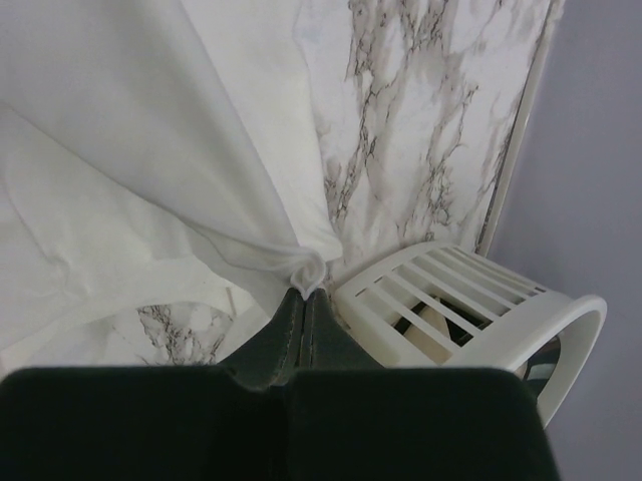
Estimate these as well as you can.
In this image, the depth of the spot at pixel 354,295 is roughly 34.4 cm.
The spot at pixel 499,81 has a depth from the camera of 36.6 cm.
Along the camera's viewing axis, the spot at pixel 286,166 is 27.0 cm out.
